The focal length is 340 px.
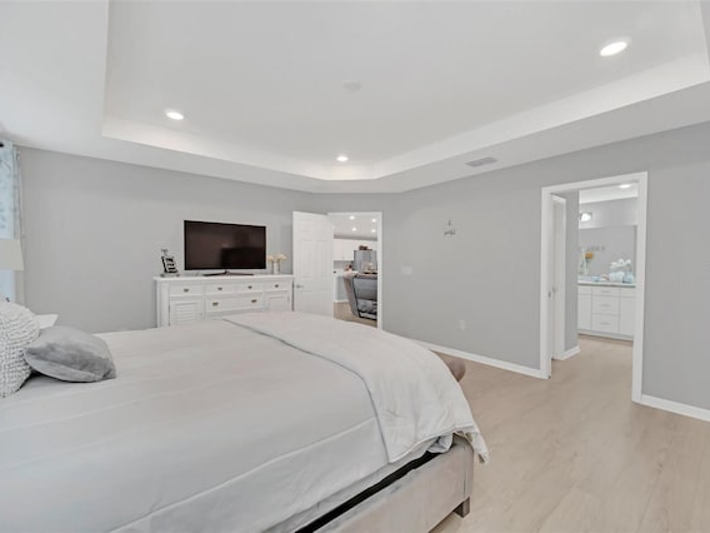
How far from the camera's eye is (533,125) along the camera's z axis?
124 inches

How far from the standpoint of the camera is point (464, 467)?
1740mm

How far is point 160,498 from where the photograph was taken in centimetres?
93

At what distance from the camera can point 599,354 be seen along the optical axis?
4788 millimetres

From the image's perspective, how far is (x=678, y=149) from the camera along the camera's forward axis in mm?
3012

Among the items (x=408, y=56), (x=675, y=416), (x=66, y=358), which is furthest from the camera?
(x=675, y=416)

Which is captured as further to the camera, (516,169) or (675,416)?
(516,169)

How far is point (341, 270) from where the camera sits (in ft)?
38.4

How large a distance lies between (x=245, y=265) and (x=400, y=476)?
381 centimetres

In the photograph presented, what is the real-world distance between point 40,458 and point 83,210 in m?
3.75

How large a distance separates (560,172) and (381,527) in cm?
382

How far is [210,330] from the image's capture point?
7.95 ft

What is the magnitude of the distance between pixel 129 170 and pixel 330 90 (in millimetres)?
2746

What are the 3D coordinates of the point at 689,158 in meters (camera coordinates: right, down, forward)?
(2.86, -0.92, 2.96)

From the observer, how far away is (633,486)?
2.02m

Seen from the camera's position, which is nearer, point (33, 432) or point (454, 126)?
point (33, 432)

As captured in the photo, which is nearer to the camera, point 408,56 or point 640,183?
point 408,56

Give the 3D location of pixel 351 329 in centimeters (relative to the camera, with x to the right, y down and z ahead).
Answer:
(-2, 42, 230)

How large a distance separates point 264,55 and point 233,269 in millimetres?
3030

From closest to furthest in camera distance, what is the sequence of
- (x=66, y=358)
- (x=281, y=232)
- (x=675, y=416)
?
(x=66, y=358), (x=675, y=416), (x=281, y=232)

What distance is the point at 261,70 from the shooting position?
2.51 metres

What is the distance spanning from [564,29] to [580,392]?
3.16 metres

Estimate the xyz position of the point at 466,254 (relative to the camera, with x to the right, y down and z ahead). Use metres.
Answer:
(1.52, -0.16, 4.68)
